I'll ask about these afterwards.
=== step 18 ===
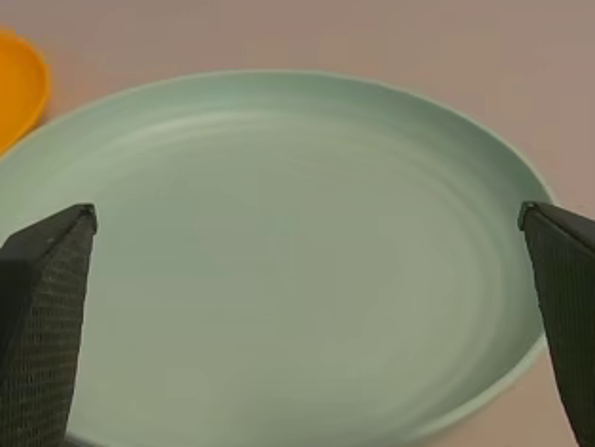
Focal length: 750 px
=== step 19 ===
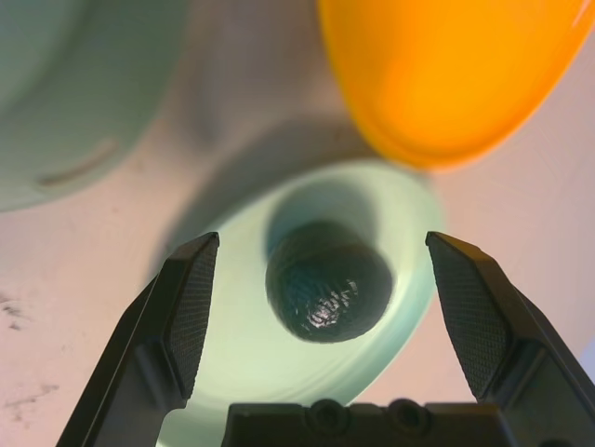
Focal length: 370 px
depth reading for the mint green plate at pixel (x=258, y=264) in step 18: 24.4cm
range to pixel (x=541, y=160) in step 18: 29.5cm
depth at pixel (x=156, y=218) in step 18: 26.0cm
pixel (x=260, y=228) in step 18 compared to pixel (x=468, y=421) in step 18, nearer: pixel (x=468, y=421) in step 18
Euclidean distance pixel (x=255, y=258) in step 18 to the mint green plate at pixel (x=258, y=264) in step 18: 0.3cm
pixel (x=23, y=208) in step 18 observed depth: 25.0cm
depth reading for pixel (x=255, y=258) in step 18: 24.6cm
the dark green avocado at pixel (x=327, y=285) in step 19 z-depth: 16.6cm
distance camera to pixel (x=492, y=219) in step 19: 27.7cm
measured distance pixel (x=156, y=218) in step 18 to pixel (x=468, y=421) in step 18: 12.3cm
